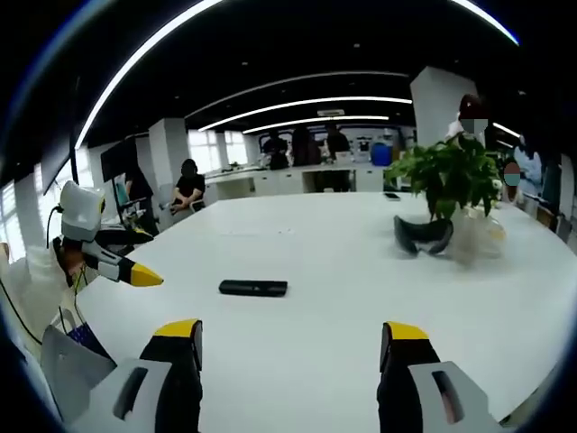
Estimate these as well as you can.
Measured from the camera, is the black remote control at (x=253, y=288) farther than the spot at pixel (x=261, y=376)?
Yep.
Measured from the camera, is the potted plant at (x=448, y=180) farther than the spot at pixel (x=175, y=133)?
Nope.
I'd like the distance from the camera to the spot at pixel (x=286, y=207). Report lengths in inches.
The spot at pixel (x=286, y=207) has a depth from the camera of 36.2 in.
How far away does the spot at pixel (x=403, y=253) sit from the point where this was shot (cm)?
Seen from the camera, the spot at pixel (x=403, y=253) lies at a depth of 42.8 cm.
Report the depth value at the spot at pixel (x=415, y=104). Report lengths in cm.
From the viewpoint of this photo, the spot at pixel (x=415, y=104) is 207.5 cm away.
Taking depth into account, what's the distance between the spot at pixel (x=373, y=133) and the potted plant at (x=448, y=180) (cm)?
Taking depth into account, the spot at pixel (x=373, y=133) and the potted plant at (x=448, y=180) are 473.7 cm apart.
